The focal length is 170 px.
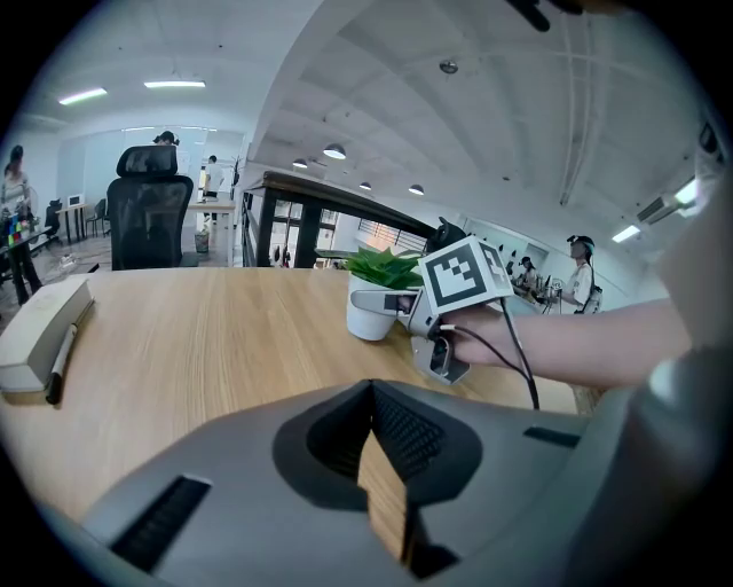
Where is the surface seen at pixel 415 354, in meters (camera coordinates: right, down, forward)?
(0.068, 0.081, 0.219)

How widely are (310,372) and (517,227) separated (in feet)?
20.39

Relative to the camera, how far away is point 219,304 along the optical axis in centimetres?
25.6

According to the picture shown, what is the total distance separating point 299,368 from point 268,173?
0.50m

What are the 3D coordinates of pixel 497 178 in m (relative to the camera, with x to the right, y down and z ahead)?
(3.938, -3.428, 3.766)

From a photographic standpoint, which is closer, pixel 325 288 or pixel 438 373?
pixel 438 373

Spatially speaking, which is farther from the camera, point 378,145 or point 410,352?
point 378,145

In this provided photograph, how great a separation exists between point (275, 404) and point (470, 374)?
344 mm

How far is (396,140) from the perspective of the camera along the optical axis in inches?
154.70

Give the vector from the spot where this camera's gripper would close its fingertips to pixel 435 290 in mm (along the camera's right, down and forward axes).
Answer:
(65, -57, 59)

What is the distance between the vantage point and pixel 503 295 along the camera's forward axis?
5.40 inches

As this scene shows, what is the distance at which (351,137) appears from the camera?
13.863ft

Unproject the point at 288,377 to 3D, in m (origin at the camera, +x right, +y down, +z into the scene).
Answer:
(-0.093, 0.102, 0.190)

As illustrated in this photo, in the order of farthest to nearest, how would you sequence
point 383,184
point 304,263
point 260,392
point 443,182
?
point 383,184 → point 443,182 → point 304,263 → point 260,392

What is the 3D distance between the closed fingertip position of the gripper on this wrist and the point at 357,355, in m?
0.16

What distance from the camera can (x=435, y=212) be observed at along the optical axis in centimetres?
564.4

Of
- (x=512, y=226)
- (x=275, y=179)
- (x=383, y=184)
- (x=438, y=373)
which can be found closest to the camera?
(x=438, y=373)

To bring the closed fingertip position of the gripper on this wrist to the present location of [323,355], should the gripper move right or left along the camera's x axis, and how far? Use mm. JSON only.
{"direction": "left", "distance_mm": 67}

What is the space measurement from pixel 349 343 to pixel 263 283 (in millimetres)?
247

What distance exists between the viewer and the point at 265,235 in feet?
1.61

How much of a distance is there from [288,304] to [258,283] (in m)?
0.10

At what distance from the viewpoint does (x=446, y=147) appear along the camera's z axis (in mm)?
3533

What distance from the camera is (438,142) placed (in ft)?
11.36

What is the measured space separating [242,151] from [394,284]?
543.9cm

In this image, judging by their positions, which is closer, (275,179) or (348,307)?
(348,307)

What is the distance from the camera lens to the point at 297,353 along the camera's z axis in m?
0.23

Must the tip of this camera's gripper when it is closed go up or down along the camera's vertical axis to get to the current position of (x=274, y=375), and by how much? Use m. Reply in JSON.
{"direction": "down", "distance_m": 0.046}
